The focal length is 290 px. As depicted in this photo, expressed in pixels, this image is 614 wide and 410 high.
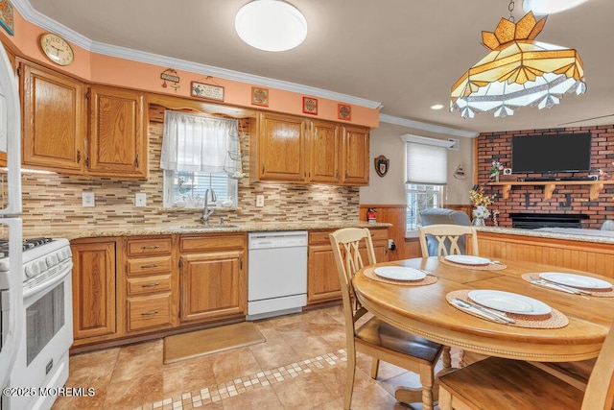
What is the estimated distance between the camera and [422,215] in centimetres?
402

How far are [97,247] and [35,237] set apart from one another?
35cm

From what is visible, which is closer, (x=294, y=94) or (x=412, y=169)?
(x=294, y=94)

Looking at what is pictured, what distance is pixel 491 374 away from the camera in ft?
3.67

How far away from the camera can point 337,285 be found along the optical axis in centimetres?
314

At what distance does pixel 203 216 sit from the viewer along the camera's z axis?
2.91 meters

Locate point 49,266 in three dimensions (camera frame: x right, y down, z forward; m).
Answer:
(-1.35, 0.32, 1.51)

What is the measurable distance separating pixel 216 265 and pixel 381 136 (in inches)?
118

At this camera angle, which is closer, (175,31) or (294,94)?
(175,31)

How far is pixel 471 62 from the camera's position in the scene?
2641 millimetres

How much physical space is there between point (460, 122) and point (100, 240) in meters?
5.00

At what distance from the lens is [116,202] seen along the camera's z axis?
2643mm

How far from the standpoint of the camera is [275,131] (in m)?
3.08

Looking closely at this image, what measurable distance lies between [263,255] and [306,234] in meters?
0.49

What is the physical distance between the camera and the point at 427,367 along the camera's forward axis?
125 cm

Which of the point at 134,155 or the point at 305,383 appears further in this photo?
the point at 134,155

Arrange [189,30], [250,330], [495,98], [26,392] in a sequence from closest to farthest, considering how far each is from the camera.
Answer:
[26,392] → [495,98] → [189,30] → [250,330]

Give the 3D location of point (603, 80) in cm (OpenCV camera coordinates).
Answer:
(309, -130, 300)

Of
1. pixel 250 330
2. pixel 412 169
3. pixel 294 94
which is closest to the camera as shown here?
pixel 250 330

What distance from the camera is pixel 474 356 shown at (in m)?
1.83

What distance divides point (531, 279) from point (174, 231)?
7.89ft

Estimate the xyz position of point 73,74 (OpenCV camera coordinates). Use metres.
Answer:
(-1.79, -1.00, 2.21)

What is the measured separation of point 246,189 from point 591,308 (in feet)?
9.32
